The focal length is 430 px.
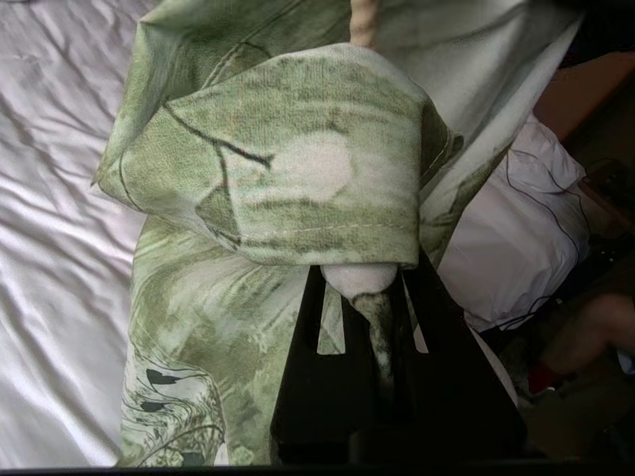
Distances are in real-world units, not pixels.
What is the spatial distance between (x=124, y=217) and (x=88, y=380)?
8.34 inches

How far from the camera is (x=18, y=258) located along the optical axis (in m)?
0.44

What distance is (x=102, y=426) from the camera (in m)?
0.37

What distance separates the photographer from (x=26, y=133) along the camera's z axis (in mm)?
555

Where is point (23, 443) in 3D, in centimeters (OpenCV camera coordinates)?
(-23.3, 16.3, 33.9)

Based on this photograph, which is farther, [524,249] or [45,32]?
[524,249]

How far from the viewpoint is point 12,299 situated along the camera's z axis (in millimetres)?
410

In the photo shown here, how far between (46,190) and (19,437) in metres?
0.29

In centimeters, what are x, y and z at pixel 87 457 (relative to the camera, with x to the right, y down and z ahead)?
(-19.1, 18.2, 35.5)

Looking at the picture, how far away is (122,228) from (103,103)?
0.844 feet

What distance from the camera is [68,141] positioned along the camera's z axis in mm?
578

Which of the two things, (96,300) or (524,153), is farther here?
(524,153)

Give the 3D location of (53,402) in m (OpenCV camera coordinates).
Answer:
(-0.226, 0.142, 0.367)

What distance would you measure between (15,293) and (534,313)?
118.0 centimetres

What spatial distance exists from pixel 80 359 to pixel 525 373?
148.5cm

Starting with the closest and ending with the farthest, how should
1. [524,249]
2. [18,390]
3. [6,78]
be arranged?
[18,390]
[6,78]
[524,249]

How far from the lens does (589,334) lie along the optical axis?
1.23m

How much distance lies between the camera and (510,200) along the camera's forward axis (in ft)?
3.95

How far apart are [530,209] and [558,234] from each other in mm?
102

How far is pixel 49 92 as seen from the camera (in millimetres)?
624

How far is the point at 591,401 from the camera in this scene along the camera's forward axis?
5.385 feet

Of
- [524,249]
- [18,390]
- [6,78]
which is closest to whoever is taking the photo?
[18,390]

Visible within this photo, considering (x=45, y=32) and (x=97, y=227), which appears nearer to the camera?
(x=97, y=227)
